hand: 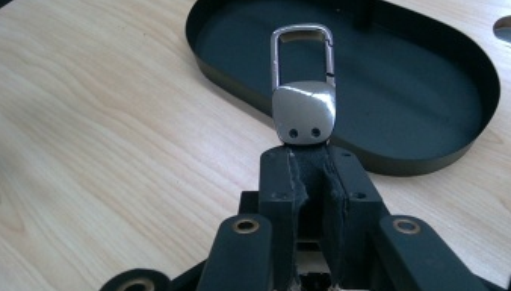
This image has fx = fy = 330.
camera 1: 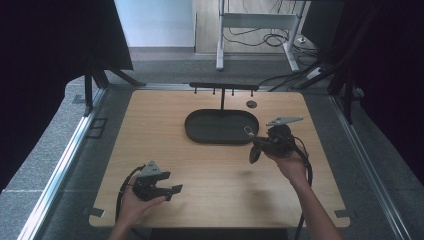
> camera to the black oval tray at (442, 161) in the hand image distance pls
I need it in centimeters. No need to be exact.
23 cm
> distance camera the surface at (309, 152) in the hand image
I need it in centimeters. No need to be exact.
11 cm
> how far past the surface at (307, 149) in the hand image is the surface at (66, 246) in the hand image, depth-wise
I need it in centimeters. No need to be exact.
15 cm
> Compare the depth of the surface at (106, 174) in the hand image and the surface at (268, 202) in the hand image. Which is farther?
The surface at (106, 174) in the hand image
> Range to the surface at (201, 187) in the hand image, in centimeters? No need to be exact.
27 cm
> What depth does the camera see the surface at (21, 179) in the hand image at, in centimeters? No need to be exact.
31 cm
